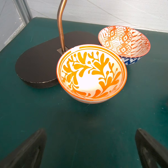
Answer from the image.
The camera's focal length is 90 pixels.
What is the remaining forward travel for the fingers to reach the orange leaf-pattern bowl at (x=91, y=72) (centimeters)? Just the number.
10.9
